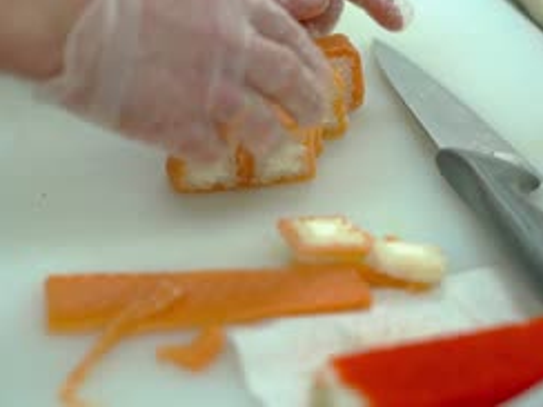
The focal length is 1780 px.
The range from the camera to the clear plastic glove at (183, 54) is 105 centimetres.
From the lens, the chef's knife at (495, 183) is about 114 centimetres away.
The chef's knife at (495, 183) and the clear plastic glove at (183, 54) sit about 23 centimetres from each other.
